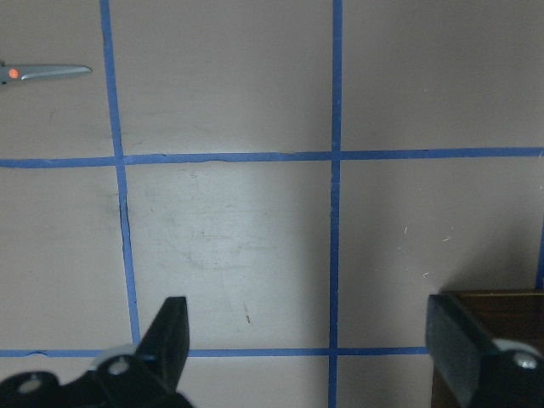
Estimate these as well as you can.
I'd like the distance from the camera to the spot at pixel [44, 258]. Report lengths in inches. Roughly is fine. 18
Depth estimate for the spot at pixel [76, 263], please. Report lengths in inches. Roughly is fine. 18
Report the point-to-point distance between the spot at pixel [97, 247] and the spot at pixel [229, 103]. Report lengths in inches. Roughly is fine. 9
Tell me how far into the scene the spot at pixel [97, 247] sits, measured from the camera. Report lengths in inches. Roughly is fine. 18
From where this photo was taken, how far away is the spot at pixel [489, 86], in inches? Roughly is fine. 17
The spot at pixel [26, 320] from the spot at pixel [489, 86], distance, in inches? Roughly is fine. 23
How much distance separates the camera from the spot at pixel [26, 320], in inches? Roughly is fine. 18
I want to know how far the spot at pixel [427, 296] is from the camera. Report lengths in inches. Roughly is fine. 18
